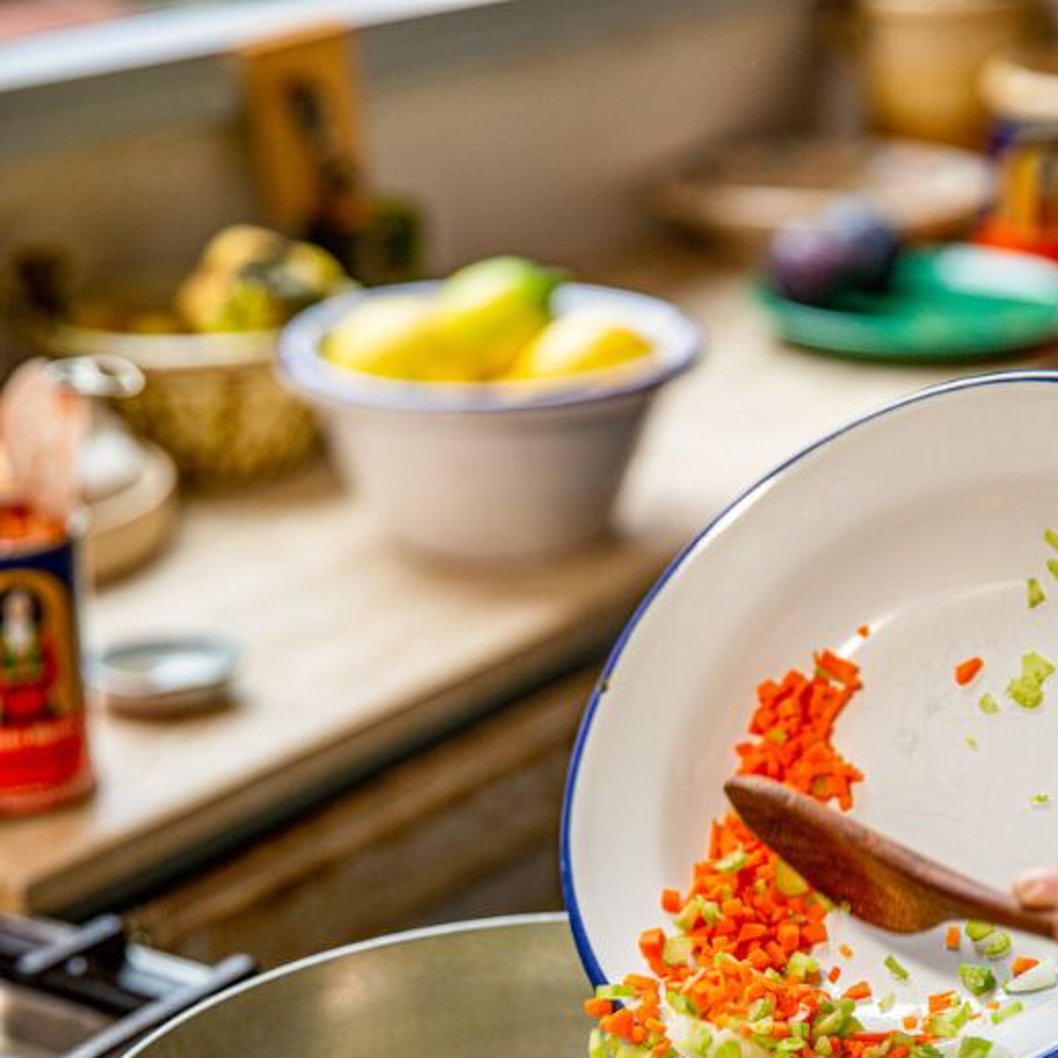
Find the distance between the green plate near [935, 307] and the camera.
Options: 2.19 m | 3.79 m
2.19 m
